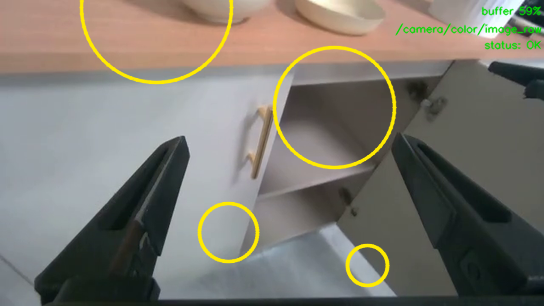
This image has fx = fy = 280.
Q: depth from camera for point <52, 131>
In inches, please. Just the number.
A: 10.2
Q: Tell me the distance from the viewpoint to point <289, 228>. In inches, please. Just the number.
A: 34.7
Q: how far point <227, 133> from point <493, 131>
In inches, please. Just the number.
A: 19.5
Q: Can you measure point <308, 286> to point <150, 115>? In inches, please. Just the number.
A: 33.1
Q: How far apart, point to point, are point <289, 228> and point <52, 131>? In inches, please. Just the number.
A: 28.4
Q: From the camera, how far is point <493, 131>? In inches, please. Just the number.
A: 20.2
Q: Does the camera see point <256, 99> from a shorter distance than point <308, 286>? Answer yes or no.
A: Yes.
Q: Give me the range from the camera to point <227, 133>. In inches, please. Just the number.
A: 14.7
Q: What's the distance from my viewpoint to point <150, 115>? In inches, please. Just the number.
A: 11.7
